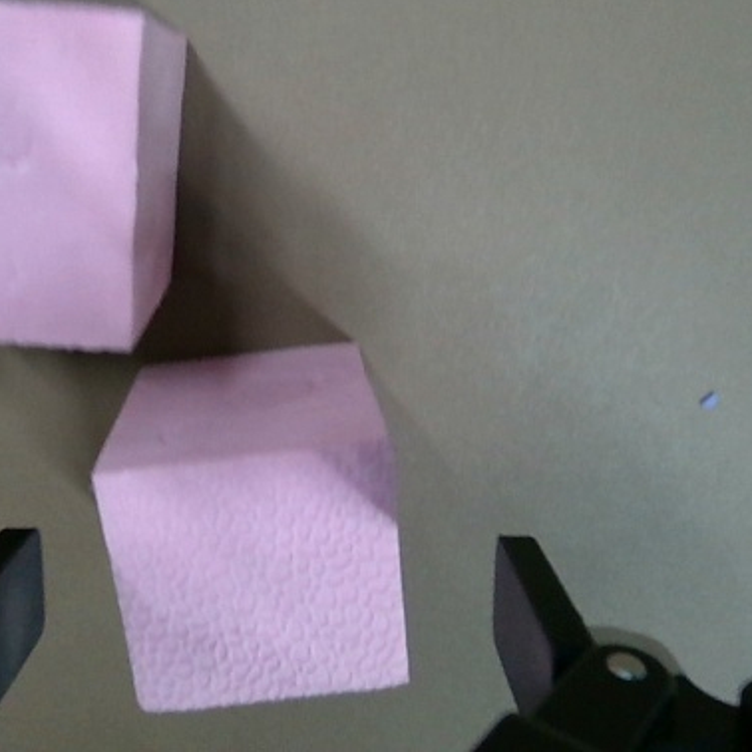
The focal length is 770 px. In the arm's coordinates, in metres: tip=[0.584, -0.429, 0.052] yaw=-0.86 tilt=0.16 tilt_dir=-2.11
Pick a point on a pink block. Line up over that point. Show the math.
Pink block: pixel (255, 524)
Spot straight below the gripper: (270, 574)
Error right in the image ≈ -0.003 m
Error up in the image ≈ 0.017 m
Image right, in the arm's axes = (cos(yaw), sin(yaw)) = (cos(-0.86), sin(-0.86)) = (0.652, -0.758)
Image up, in the arm's axes = (-sin(yaw), cos(yaw)) = (0.758, 0.652)
Move = error right × image right + error up × image up = -0.003 × (0.652, -0.758) + 0.017 × (0.758, 0.652) = (0.011, 0.013) m
New position = tip + move = (0.584, -0.429) + (0.011, 0.013) = (0.595, -0.416) m
Distance to move = √(0.011² + 0.013²) = 0.017 m
Lined up already (within 0.02 m)? 0.017 < 0.02, so yes
